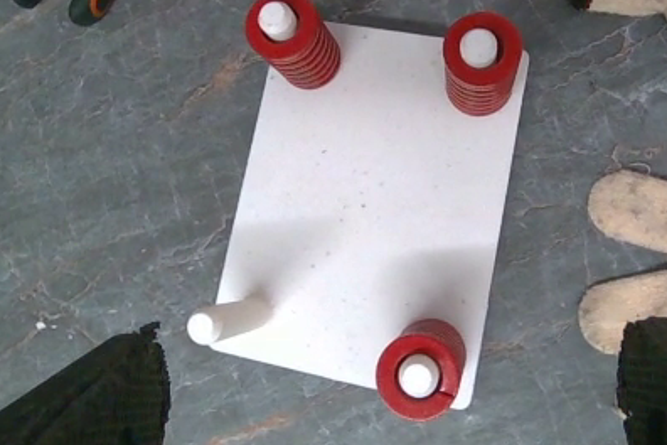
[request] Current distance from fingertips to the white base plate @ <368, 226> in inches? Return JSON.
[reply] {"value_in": 7.8}
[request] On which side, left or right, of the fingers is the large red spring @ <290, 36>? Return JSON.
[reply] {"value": "left"}
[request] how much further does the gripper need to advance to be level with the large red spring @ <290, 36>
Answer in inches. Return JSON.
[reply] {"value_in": 7.1}
